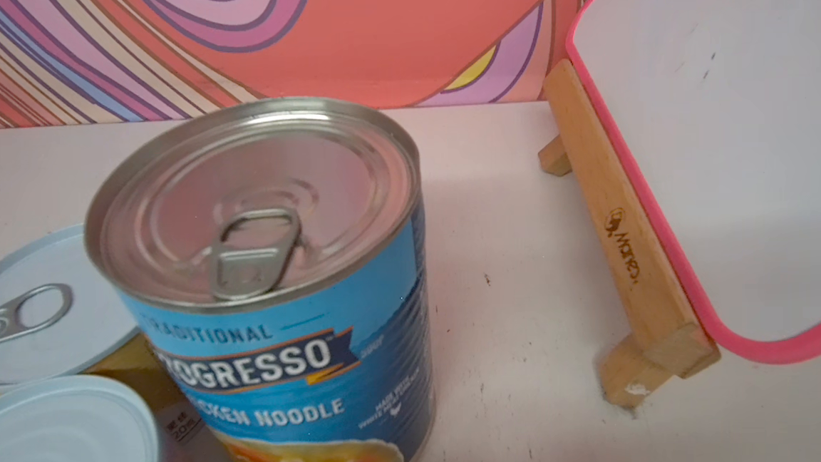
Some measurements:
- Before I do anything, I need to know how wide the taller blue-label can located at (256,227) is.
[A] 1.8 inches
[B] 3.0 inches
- B
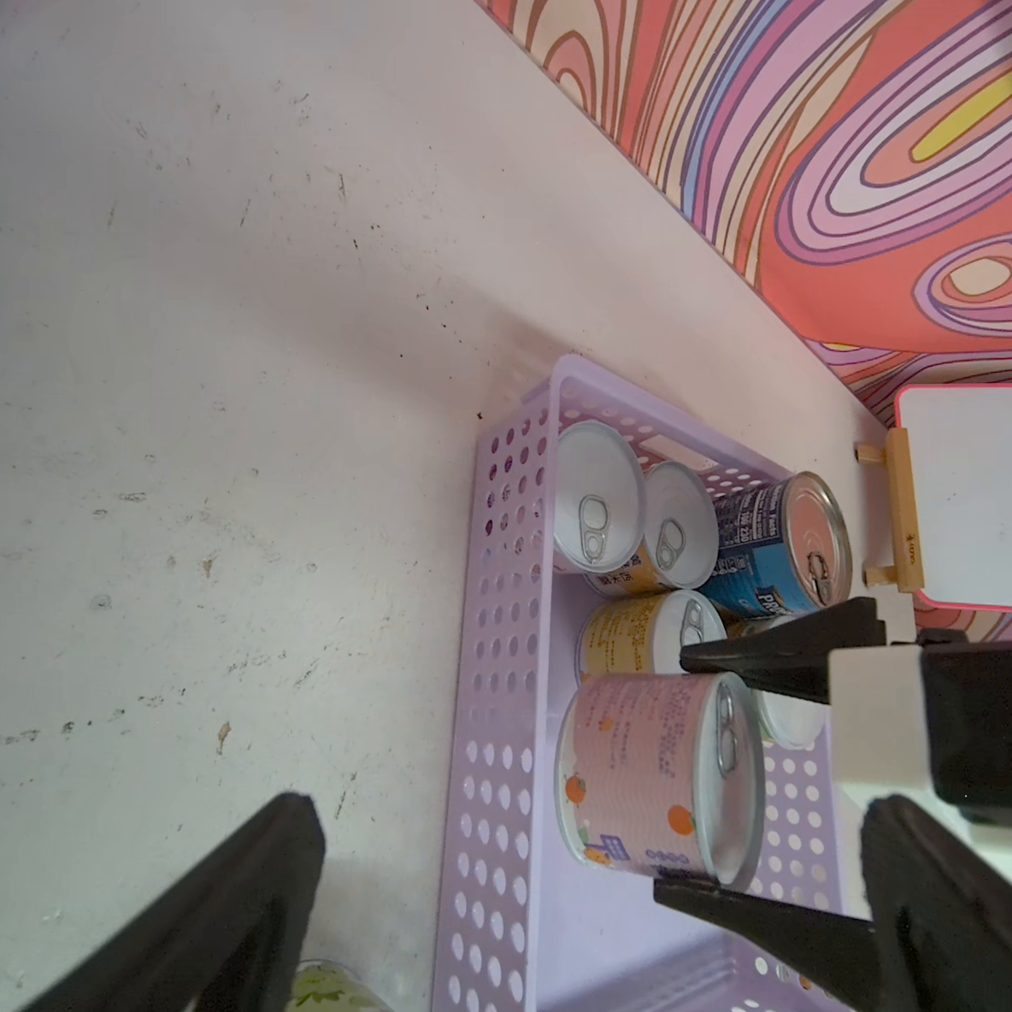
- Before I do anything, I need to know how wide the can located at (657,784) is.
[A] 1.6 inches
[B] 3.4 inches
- B
